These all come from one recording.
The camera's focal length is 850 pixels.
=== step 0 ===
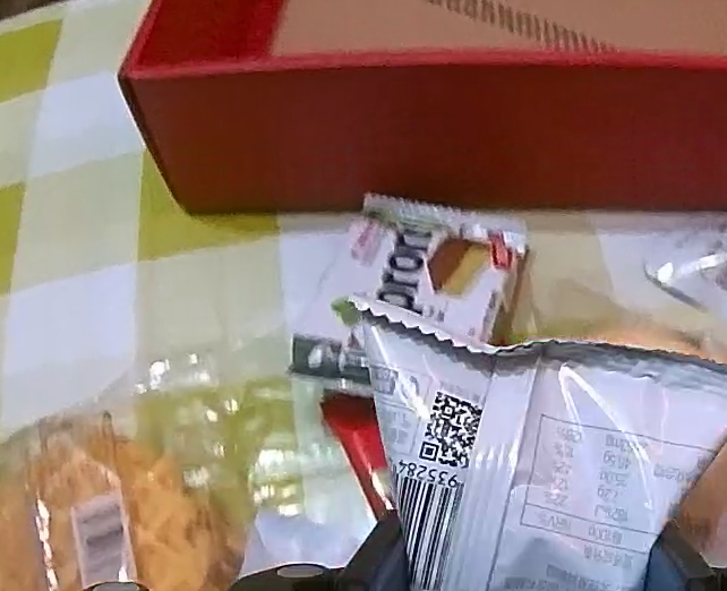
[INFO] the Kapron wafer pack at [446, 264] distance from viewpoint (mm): 268
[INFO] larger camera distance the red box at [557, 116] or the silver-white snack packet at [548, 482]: red box
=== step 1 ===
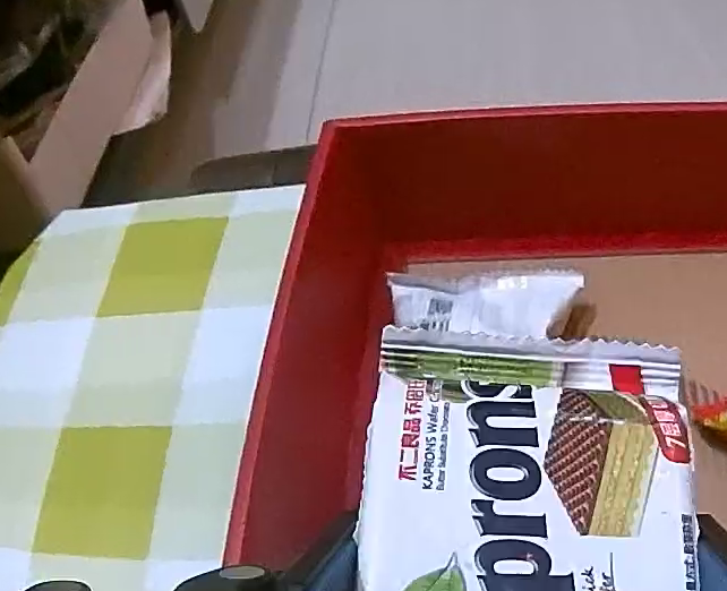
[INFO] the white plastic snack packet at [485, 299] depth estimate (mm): 300
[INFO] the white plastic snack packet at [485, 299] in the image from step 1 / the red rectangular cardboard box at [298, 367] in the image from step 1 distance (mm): 76
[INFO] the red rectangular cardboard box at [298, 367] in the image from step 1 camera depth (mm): 264
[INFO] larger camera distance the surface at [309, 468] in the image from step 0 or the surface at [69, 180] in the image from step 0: surface at [69, 180] in the image from step 0
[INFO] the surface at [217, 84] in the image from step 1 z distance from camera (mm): 946
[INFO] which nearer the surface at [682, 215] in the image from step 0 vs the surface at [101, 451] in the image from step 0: surface at [101, 451] in the image from step 0
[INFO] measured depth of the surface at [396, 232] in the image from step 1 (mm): 349
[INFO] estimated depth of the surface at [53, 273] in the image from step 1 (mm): 408
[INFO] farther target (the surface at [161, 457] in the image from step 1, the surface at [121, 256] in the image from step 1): surface at [121, 256] in the image from step 1
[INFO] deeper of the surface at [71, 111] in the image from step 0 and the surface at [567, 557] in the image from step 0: surface at [71, 111] in the image from step 0
